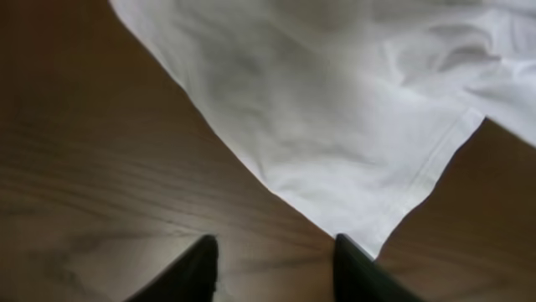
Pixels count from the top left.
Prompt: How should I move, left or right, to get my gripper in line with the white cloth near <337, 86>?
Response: right

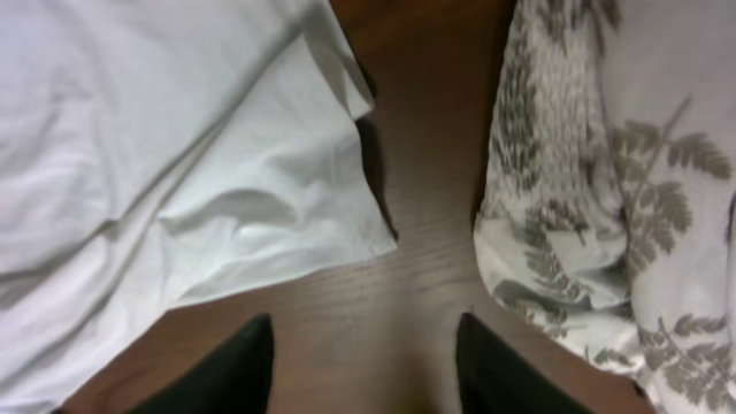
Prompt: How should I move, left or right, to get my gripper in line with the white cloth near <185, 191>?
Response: left

